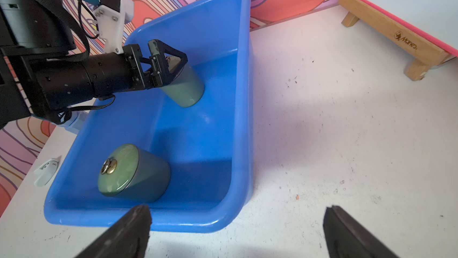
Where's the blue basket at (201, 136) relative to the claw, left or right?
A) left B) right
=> A
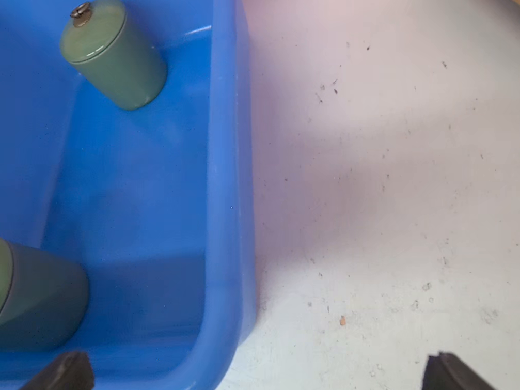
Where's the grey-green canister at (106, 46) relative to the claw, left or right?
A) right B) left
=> B
